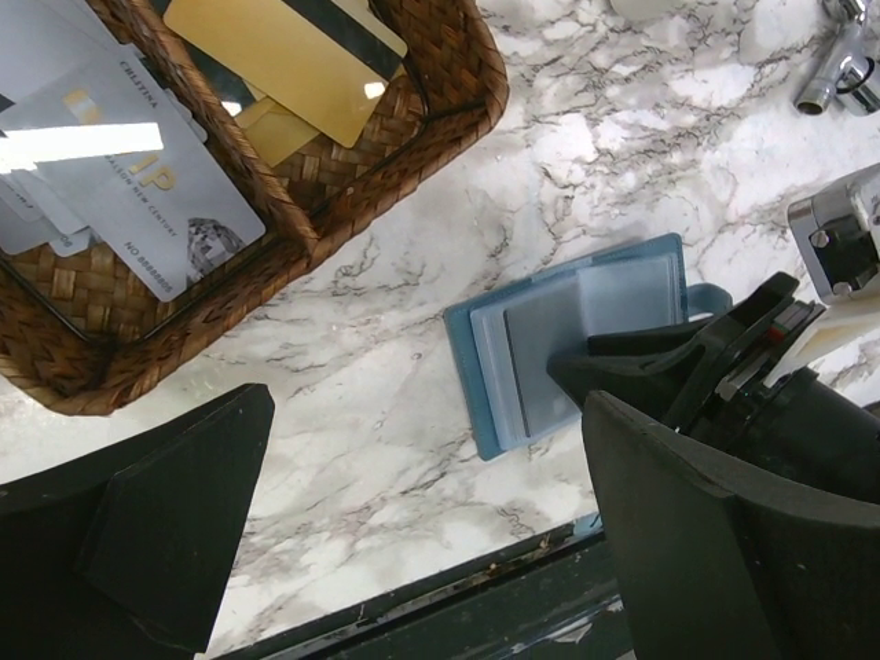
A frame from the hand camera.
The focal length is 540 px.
Using camera axes x right, y down, z forward, what displacement in cm would take the gripper's fingertips to the thin white credit card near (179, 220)? -10.3, -6.7, 7.2
